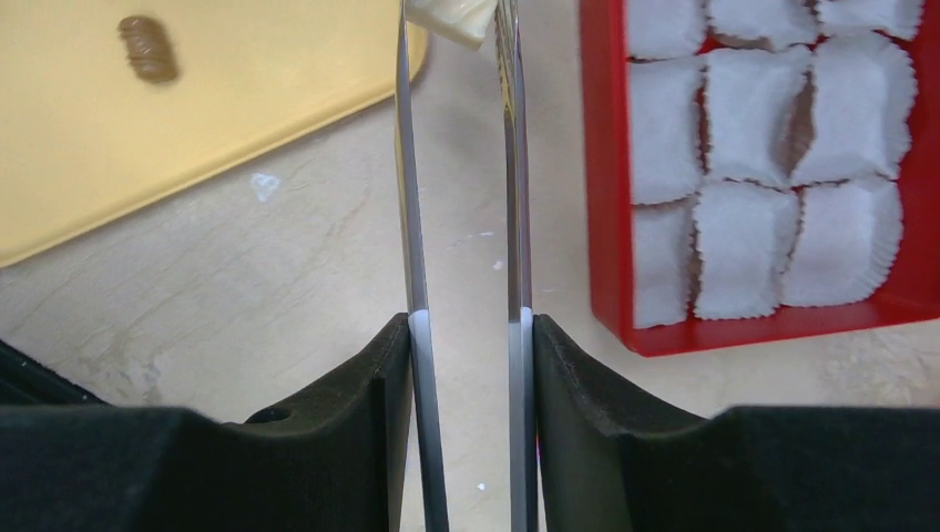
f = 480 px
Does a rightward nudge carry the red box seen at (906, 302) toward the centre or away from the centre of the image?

away from the centre

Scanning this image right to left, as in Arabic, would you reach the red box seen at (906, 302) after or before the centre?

before

